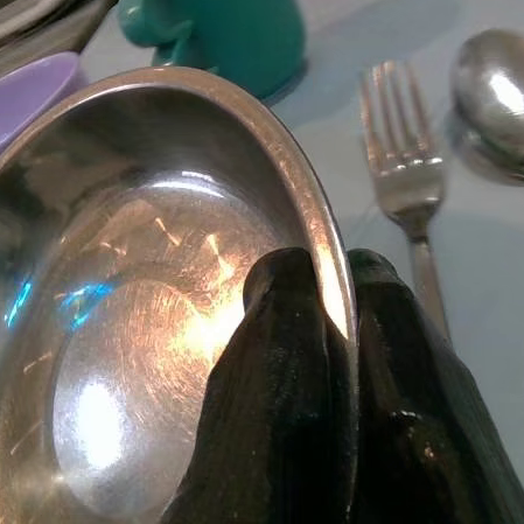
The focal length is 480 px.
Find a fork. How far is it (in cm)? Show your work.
Pixel: (406, 168)
Edge pixels: (384, 212), (444, 195)
Size in pixels = √((444 - 384)² + (212 - 195)²) = 62 px
Actual size ≈ 1.9 cm
Distance = focal length × actual size / size in pixels = 480 × 1.9 / 62 = 14.7 cm
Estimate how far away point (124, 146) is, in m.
0.144
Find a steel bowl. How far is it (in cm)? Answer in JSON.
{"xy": [74, 311], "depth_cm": 16.0}
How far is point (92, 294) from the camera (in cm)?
15.9
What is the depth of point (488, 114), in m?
0.148
